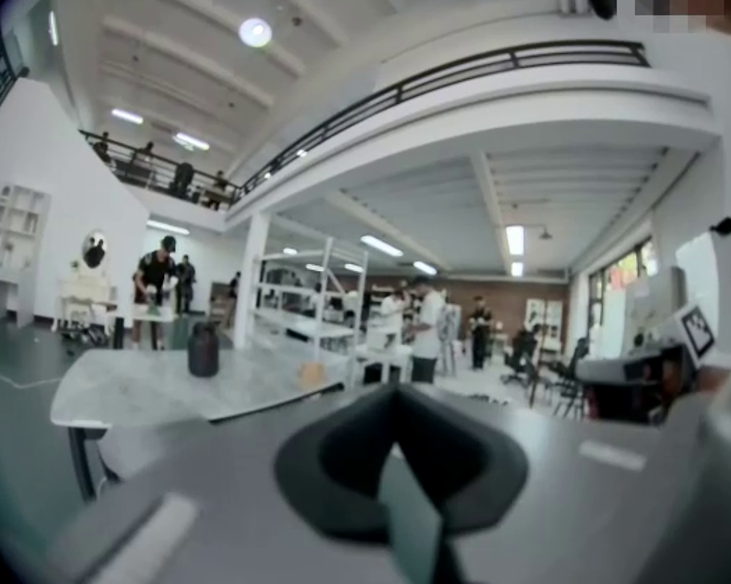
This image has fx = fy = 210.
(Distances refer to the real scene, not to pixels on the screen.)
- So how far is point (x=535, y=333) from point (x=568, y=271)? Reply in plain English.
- Around 2.67 m, point to point.
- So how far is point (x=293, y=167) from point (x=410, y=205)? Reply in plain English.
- Around 1.75 m, point to point.
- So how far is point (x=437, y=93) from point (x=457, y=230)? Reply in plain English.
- Around 2.69 m, point to point.
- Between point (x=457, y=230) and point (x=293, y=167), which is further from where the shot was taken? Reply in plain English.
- Point (x=457, y=230), it's more distant.
